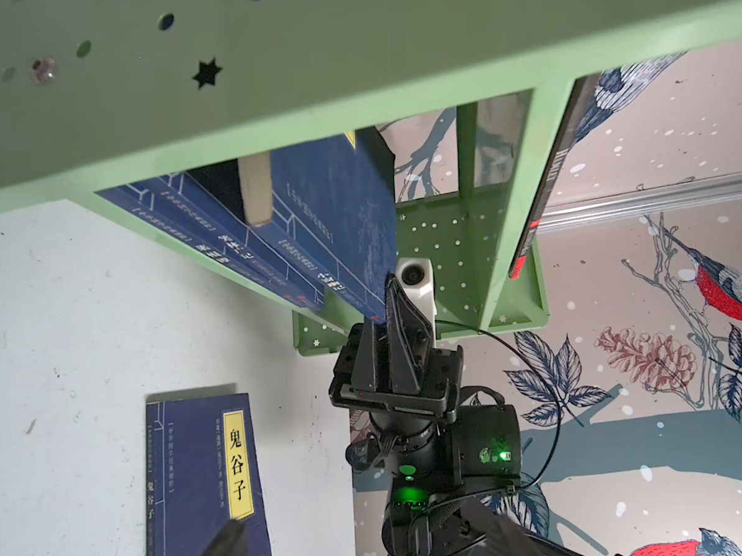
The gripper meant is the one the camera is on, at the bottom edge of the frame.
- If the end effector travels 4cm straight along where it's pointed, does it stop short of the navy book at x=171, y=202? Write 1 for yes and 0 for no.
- 1
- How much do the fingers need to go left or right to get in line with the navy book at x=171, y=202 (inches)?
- 2.8in to the left
